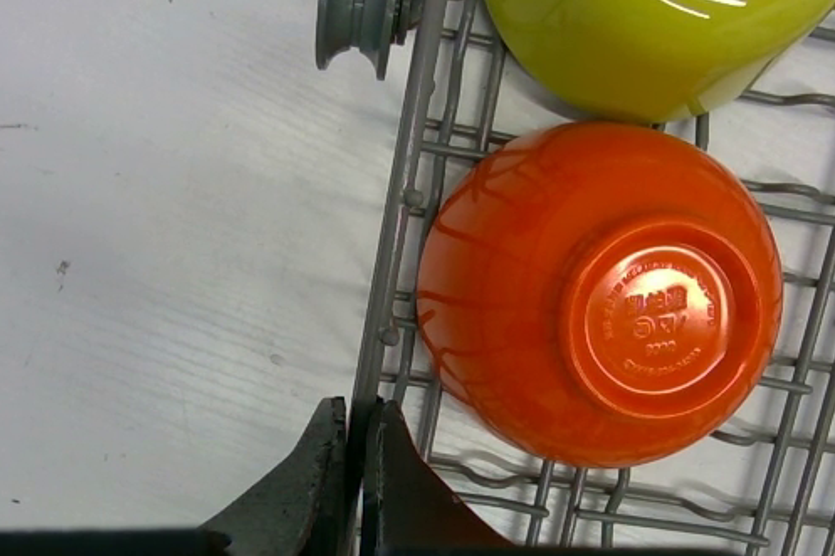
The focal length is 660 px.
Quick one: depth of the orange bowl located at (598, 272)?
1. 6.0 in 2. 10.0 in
1
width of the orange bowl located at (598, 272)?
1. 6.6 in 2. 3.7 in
2
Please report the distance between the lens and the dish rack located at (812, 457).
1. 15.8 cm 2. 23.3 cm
2
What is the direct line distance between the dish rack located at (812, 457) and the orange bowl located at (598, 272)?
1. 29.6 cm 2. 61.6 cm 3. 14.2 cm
3
